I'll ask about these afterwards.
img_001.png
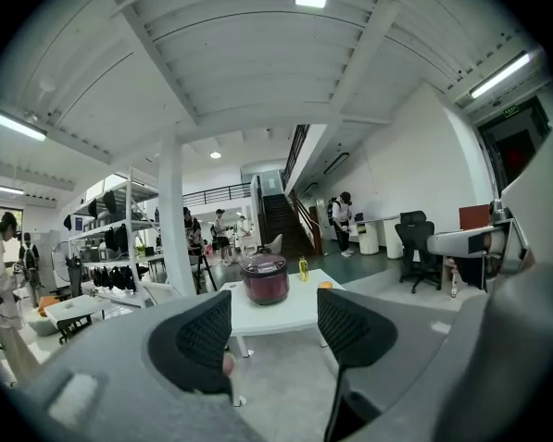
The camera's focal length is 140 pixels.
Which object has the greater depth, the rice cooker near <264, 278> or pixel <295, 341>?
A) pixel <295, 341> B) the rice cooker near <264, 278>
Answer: A)
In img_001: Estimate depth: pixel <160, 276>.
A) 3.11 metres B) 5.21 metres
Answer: A)
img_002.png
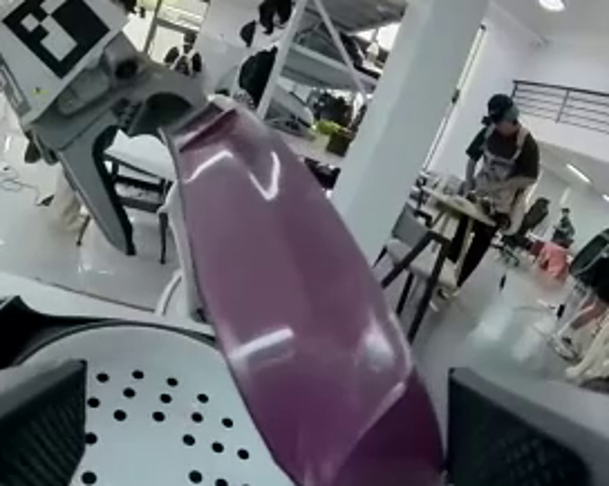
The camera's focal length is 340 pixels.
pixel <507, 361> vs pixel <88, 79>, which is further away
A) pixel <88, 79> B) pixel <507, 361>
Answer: B)
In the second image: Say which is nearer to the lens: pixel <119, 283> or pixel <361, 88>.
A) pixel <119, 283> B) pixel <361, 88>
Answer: B)
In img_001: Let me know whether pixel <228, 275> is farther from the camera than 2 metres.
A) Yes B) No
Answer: A)
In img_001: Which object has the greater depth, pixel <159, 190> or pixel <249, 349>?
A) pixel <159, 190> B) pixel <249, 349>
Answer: A)
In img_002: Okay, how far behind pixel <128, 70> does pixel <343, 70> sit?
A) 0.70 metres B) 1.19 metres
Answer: B)
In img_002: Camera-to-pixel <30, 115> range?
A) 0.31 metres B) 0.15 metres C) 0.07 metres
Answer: B)
